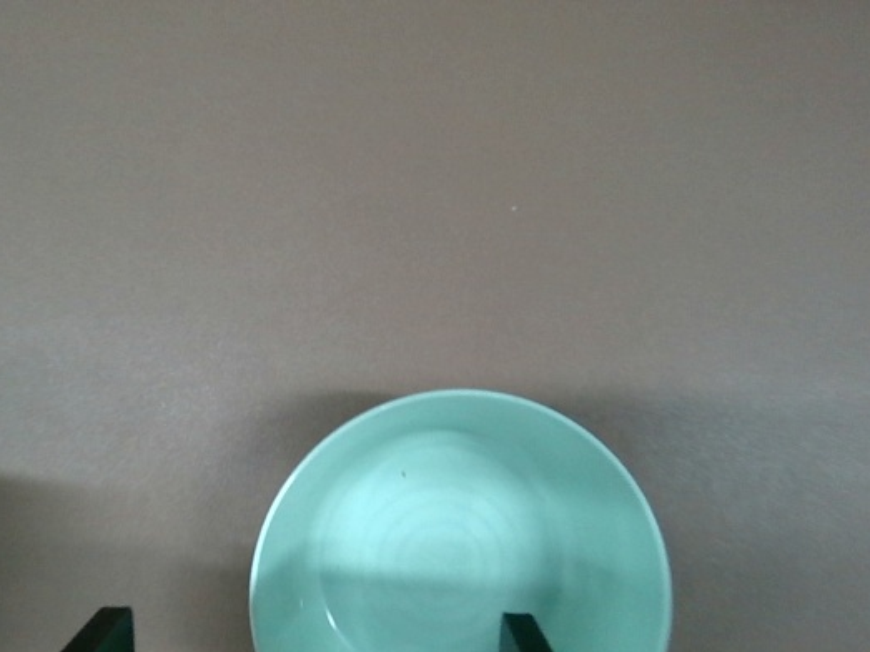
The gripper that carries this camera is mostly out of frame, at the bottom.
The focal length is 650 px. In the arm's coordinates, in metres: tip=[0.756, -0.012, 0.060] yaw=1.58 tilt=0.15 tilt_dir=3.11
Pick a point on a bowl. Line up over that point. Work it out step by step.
Bowl: pixel (454, 508)
Going straight down, the gripper lands at: (328, 595)
Error right in the image ≈ 0.045 m
Error up in the image ≈ 0.030 m
Image right, in the arm's axes = (cos(yaw), sin(yaw)) = (cos(1.58), sin(1.58)) = (-0.009, 1.000)
Image up, in the arm's axes = (-sin(yaw), cos(yaw)) = (-1.000, -0.009)
Move = error right × image right + error up × image up = 0.045 × (-0.009, 1.000) + 0.030 × (-1.000, -0.009) = (-0.030, 0.045) m
Target = tip + move = (0.756, -0.012) + (-0.030, 0.045) = (0.726, 0.033) m
Length of the move = √((-0.030)² + 0.045²) = 0.054 m
Lined up to begin with (within 0.02 m)? 0.054 ≥ 0.02, so no
